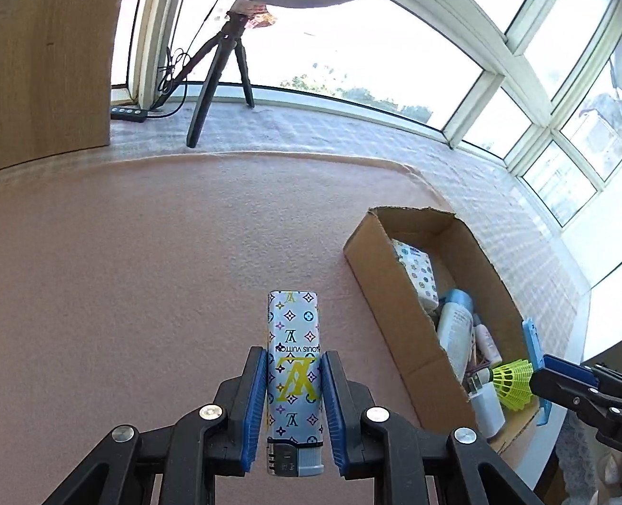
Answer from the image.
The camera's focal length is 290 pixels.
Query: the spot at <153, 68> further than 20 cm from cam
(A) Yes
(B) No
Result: A
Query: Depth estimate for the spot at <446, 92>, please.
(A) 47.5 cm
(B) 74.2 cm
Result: B
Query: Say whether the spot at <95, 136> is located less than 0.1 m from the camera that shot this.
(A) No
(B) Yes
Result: A
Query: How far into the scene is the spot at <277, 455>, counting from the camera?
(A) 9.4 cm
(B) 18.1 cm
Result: A
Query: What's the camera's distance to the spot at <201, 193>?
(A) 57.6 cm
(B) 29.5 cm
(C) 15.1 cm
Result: B
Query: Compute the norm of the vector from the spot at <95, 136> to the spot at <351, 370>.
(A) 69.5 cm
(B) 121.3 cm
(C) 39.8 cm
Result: C
